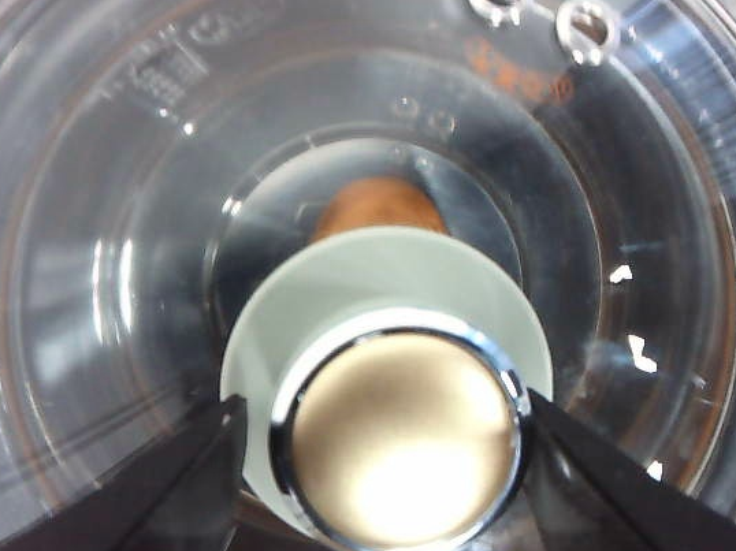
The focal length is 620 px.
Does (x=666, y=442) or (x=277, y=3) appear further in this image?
(x=666, y=442)

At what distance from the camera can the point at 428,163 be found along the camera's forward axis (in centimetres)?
25.8

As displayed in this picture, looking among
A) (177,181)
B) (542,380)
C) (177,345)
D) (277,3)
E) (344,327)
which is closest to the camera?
(344,327)

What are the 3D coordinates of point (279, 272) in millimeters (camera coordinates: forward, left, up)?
(126, 18, 1)

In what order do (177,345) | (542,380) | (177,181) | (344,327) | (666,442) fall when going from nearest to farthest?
(344,327) → (542,380) → (666,442) → (177,181) → (177,345)

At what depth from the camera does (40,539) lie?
0.078 meters

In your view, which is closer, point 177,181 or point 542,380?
point 542,380

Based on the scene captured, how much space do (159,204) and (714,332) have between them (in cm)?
19.3

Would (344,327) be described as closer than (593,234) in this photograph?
Yes

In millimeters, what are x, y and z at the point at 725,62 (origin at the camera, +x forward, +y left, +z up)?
(154, -91, 54)

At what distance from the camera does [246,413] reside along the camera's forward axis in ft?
0.413

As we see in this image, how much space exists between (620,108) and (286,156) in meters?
0.128

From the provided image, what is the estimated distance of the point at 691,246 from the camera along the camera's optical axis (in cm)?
19.3

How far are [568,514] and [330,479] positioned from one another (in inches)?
1.55

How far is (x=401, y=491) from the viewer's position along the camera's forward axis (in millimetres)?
108

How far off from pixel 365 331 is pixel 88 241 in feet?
0.441

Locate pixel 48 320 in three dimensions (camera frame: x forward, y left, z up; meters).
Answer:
(0.192, 0.096, -0.013)

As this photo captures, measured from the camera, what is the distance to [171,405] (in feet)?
0.822

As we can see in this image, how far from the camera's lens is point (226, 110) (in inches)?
8.76

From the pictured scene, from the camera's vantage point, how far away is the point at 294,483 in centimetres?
10.8

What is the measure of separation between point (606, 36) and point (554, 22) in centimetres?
1.4

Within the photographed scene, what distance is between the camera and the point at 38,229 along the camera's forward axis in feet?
0.591

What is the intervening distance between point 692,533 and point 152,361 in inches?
8.31
